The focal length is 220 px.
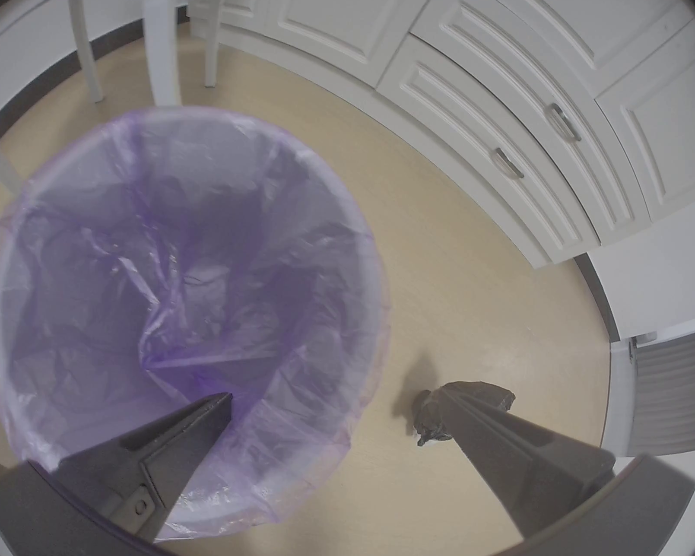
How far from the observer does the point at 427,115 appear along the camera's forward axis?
0.506m

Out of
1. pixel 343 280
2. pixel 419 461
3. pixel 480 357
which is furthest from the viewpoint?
pixel 480 357

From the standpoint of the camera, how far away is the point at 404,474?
1.031ft

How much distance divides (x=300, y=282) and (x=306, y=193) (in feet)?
0.186

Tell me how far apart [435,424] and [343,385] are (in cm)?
28.0

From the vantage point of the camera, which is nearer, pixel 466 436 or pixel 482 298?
pixel 466 436

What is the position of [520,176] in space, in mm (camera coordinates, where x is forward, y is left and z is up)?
(496, -471, 274)

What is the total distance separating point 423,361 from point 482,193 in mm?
539

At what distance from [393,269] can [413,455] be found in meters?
0.350

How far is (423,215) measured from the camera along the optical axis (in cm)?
52.3

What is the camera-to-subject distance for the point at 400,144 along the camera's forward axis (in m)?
0.593

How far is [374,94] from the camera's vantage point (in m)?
0.524

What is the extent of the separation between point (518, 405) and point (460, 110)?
30.59 inches

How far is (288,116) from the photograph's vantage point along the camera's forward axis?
46.9 cm

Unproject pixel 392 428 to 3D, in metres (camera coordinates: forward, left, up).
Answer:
(0.335, -0.081, -0.255)

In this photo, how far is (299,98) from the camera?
508mm

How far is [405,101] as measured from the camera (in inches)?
19.72

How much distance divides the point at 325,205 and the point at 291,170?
0.033 m

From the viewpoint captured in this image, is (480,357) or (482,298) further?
(482,298)

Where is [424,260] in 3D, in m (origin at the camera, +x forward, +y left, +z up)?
(0.475, -0.167, 0.038)

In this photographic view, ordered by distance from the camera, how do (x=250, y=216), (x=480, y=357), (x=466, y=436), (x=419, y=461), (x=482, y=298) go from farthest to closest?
(x=482, y=298)
(x=480, y=357)
(x=419, y=461)
(x=250, y=216)
(x=466, y=436)

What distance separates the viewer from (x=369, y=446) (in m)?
0.311

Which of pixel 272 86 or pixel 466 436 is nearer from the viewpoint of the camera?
pixel 466 436
